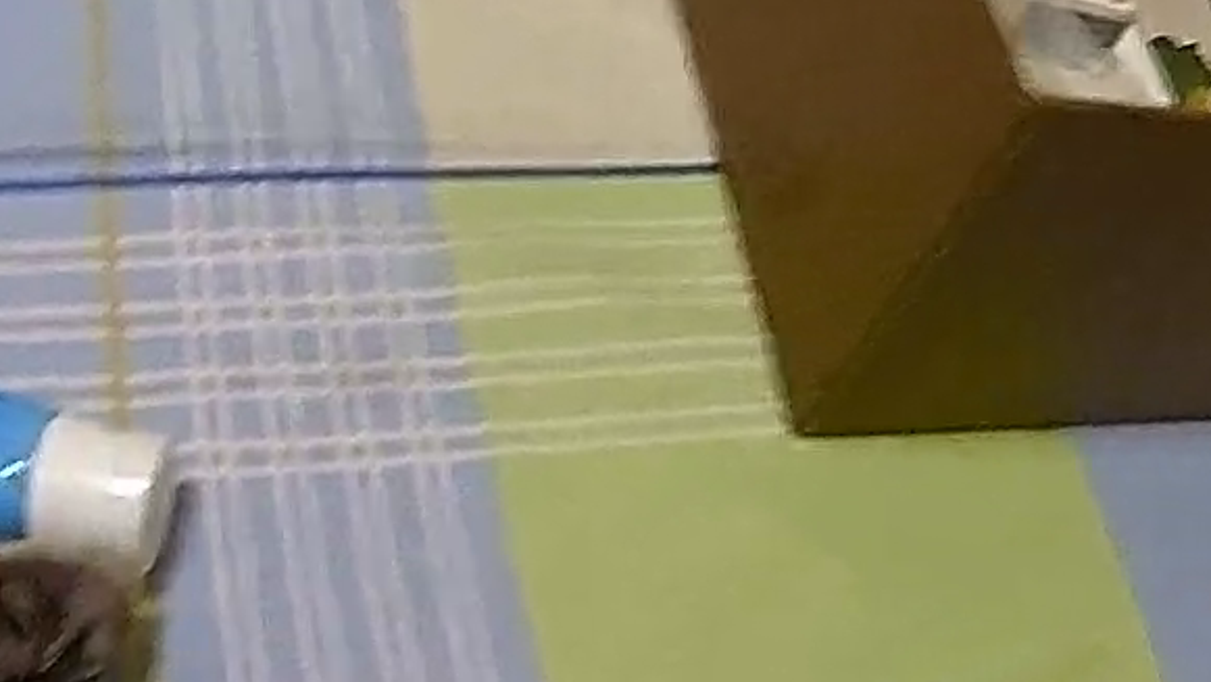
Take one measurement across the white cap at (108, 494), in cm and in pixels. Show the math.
Real size ≈ 2.7 cm
Edges: (30, 474), (171, 511)
Size in pixels = √((171 - 30)² + (511 - 474)²) = 146 px
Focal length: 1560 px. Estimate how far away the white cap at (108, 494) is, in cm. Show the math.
Depth = focal length · real size / size in pixels = 1560 · 2.7 / 146 = 28.8 cm
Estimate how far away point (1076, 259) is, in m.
0.288
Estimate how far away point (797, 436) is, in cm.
34.3
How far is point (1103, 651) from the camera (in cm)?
32.4
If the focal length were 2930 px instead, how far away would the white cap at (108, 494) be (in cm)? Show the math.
Depth = focal length · real size / size in pixels = 2930 · 2.7 / 146 = 54.2 cm
